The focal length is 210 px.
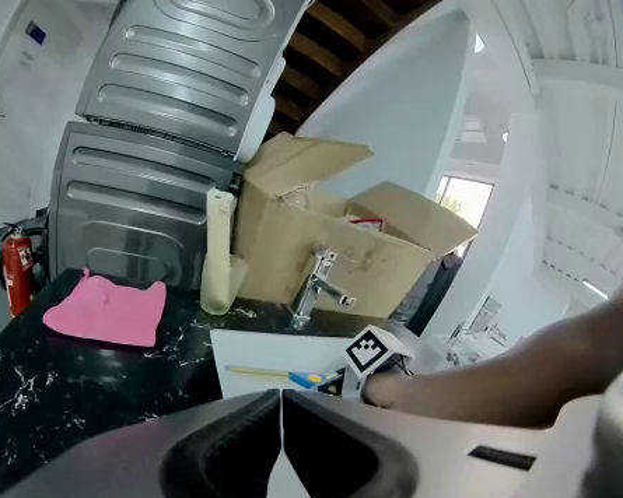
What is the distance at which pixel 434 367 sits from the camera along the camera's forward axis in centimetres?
50.9

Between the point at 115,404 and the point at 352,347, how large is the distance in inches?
12.34

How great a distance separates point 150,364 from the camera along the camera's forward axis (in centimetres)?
17.0

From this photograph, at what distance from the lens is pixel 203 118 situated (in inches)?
19.31

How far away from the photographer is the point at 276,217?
45.7cm

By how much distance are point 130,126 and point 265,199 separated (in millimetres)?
408

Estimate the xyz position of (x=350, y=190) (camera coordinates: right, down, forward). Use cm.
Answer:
(24.8, -36.6, 134.9)

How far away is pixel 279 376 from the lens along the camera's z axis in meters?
0.272

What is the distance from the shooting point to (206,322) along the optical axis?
30.0 centimetres

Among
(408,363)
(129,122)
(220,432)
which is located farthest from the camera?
(129,122)

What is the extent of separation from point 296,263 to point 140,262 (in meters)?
0.458

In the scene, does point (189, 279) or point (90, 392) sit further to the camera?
point (189, 279)

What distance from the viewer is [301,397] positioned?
0.273 feet

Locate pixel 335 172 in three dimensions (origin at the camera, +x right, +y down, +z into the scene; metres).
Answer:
(0.050, -0.156, 0.436)

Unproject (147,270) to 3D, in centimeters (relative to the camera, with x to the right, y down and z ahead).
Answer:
(-48.3, 4.9, 51.3)

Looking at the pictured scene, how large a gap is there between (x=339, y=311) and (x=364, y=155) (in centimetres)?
41.2

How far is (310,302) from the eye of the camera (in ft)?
1.506

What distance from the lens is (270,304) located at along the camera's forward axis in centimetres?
47.1

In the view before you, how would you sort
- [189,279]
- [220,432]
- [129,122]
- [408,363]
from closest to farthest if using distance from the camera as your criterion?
1. [220,432]
2. [408,363]
3. [129,122]
4. [189,279]

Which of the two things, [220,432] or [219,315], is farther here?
[219,315]

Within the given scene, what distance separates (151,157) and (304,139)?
485mm

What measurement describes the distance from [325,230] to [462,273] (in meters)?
1.455

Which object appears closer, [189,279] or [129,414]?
[129,414]
